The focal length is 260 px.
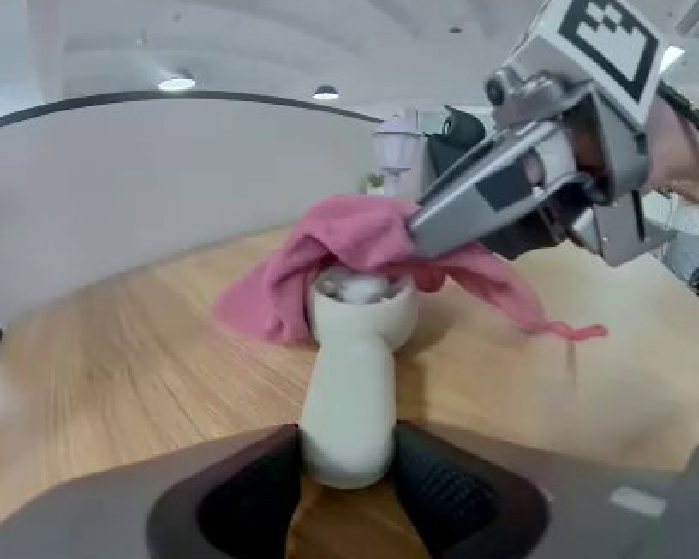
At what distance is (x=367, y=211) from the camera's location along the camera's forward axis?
0.154 metres

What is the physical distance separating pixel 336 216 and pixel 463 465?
13.6 cm

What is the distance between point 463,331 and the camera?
0.617 feet

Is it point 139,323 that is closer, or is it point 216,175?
point 139,323

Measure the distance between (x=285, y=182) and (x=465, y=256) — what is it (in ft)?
1.518

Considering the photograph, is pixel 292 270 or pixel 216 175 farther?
pixel 216 175

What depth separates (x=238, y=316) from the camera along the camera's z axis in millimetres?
191

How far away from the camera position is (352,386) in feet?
0.337

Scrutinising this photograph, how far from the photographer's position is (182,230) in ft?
1.230

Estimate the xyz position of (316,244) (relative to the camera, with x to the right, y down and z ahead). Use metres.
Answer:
(-0.020, -0.021, 0.155)

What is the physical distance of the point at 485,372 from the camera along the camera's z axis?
14.7cm

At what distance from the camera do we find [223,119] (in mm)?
382

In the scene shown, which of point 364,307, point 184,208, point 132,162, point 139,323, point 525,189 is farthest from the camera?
point 184,208

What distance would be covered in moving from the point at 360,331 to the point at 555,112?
0.525 ft

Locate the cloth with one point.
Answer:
(321, 249)

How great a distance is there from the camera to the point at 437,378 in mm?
145

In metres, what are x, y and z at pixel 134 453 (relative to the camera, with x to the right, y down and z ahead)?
(-0.109, 0.085, 0.090)

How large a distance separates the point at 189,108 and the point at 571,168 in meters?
0.476
